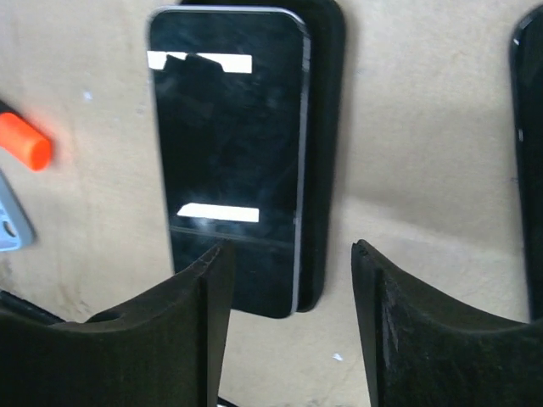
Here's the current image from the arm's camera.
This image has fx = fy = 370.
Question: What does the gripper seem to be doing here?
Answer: It seems to be moving in to pick up or handle a flat, glossy item on the table.

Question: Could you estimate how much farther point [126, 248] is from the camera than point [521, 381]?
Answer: ~22.6 centimetres

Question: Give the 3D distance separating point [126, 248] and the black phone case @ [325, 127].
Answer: ~18.1 centimetres

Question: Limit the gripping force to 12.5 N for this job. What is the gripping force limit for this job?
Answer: 12.5 N

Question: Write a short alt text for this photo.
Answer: Two dark gripper fingers reach over a tabletop with a glossy black, phone-like slab and a few other items.

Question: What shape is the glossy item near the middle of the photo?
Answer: A rectangle with rounded corners

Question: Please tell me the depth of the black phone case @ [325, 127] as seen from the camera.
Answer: ~14.9 centimetres

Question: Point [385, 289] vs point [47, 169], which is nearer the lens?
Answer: Point [385, 289]

